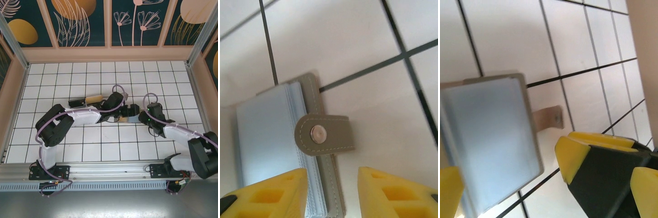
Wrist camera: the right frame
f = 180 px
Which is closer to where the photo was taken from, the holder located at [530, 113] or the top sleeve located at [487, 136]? The top sleeve is closest.
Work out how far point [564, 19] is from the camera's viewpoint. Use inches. I'd estimate 9.4 in.
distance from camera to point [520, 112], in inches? It's roughly 6.5 in from the lens.
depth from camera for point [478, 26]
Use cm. Close to 15.1 cm.
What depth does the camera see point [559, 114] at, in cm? 16.0 cm or so.
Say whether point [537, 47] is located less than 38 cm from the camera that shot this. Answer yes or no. Yes.
